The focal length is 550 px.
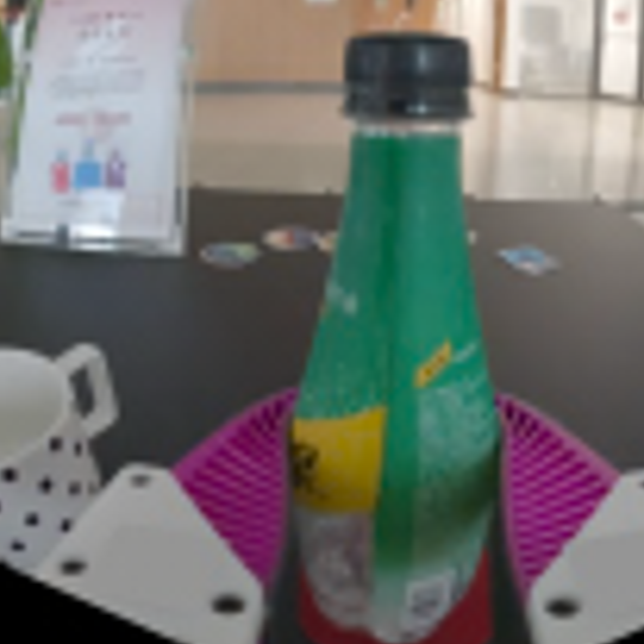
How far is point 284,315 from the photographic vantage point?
457mm

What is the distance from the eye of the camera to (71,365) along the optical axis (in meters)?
0.247

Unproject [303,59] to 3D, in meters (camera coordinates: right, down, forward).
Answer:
(-0.314, -3.437, 6.666)

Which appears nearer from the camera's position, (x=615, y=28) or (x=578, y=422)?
(x=578, y=422)

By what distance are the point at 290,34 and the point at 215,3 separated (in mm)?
1174

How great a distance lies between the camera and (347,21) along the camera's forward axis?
6.438 metres

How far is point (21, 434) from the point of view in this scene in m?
0.247

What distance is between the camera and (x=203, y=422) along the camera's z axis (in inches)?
12.90

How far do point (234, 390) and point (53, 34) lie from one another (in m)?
0.498

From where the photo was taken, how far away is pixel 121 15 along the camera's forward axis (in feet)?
1.741

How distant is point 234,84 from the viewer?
6.881m

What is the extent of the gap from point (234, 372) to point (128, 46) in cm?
40.2

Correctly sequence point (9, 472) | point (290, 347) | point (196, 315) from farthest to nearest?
point (196, 315) > point (290, 347) > point (9, 472)

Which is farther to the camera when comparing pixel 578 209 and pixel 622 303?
pixel 578 209

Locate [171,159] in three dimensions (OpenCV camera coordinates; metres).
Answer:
(-0.163, -0.165, 0.550)

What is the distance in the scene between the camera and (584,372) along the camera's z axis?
0.366 m

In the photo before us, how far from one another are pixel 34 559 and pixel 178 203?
0.435 meters

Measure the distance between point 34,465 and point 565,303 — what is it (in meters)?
0.443

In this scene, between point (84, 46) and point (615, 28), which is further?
point (615, 28)

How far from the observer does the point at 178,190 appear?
21.80 inches

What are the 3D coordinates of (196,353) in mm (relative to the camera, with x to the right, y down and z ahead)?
(-93, 26, 401)

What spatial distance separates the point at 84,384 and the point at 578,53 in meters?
7.770

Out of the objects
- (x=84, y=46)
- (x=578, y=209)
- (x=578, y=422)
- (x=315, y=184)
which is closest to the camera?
(x=578, y=422)
